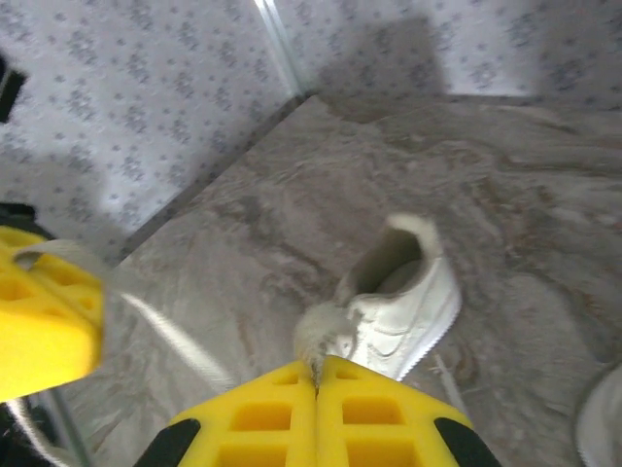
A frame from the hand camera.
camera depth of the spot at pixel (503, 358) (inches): 13.0
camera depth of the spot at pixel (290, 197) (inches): 24.3
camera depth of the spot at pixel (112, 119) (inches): 25.5
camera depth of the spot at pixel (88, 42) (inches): 23.4
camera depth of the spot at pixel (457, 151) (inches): 21.4
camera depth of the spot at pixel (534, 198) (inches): 17.2
